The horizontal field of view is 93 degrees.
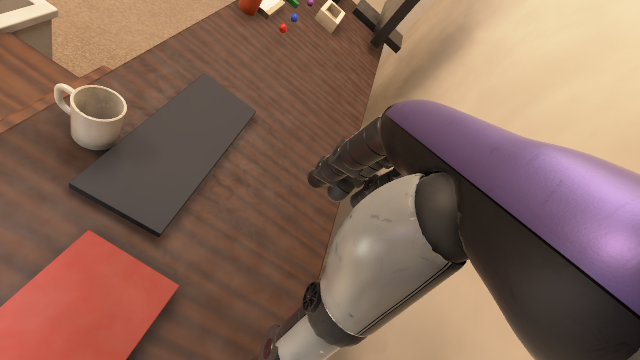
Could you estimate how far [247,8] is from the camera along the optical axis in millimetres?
1046

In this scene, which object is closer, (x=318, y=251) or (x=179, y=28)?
(x=318, y=251)

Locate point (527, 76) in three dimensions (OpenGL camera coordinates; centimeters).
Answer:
(70.3, 35.1, -103.1)

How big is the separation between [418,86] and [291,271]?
61.25 inches

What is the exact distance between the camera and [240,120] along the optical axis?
2.516 ft

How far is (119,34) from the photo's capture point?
1.699m

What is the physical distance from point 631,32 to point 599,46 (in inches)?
2.65

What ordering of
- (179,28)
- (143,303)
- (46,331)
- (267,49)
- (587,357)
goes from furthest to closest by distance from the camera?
(179,28)
(267,49)
(143,303)
(46,331)
(587,357)

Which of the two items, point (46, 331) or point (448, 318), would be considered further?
point (448, 318)

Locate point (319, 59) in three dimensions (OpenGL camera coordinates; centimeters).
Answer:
(-0.2, 47.8, -120.7)

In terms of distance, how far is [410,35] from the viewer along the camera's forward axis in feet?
9.156

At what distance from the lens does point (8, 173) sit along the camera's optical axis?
46.0 centimetres

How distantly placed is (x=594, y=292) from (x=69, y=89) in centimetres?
65.8

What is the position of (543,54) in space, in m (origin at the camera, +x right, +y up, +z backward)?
(0.756, 0.424, -1.029)

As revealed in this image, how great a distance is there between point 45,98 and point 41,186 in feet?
1.010

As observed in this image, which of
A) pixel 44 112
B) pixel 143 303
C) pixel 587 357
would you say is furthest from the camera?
pixel 44 112

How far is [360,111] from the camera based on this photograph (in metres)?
1.186

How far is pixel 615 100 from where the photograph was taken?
709 millimetres

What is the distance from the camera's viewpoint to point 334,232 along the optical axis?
159.9 centimetres

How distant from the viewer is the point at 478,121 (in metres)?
0.137

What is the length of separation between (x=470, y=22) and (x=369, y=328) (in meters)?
2.058

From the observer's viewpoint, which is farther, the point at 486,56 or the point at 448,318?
the point at 486,56

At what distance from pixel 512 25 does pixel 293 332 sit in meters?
1.618
